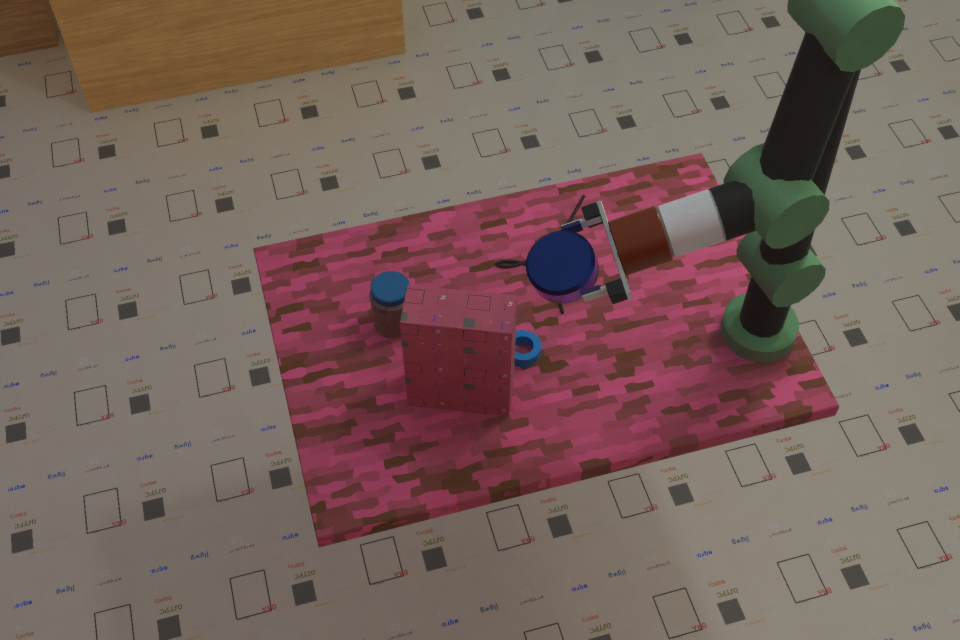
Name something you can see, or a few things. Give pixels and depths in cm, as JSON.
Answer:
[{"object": "jar", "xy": [388, 302], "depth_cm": 169.1}, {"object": "box", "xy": [459, 349], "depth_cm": 156.4}]

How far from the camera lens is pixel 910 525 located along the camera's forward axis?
2.437m

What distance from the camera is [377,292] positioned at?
1.699 m

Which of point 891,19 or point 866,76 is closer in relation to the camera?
point 891,19

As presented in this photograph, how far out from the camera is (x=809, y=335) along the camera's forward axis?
8.933 ft

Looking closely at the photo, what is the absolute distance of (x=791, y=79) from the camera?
1.301 metres

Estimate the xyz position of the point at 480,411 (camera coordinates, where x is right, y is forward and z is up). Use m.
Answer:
(0.001, 1.685, -0.132)

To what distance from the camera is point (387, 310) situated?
67.09 inches

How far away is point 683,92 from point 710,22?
1.020 ft

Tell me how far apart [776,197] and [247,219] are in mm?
1860

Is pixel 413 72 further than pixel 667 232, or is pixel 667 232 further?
pixel 413 72

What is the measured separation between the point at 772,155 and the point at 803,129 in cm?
4.7

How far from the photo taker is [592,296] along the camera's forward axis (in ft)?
4.545

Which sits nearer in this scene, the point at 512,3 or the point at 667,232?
the point at 667,232

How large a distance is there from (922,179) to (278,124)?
66.71 inches

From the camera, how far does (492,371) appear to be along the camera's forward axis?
62.87 inches

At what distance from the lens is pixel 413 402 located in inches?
66.45

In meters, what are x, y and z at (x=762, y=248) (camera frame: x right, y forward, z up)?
(0.387, 1.598, 0.098)
